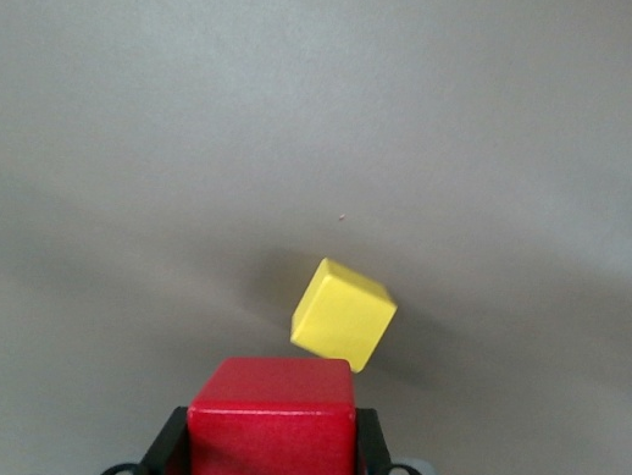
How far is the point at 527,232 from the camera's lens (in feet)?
1.094

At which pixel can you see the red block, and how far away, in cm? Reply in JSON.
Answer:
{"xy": [272, 449], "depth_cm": 13.3}

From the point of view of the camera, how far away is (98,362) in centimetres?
34.0

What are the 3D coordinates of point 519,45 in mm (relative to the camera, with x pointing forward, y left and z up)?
(311, -131, 123)

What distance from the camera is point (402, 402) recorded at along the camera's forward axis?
1.161 ft

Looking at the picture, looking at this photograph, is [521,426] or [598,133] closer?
[598,133]

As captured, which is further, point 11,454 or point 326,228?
point 11,454

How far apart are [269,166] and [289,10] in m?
0.099

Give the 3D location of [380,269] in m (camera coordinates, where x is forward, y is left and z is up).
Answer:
(0.334, -0.045, -0.022)

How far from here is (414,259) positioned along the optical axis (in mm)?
334

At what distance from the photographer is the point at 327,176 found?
32.2 cm

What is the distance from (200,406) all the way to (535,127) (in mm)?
286

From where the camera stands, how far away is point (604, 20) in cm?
31.0

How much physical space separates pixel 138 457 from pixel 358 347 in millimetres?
201

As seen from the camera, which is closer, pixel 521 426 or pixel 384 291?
pixel 384 291

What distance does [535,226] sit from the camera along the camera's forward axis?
33.3 centimetres

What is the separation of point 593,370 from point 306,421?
0.311 metres

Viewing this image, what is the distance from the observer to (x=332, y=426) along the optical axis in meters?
0.132
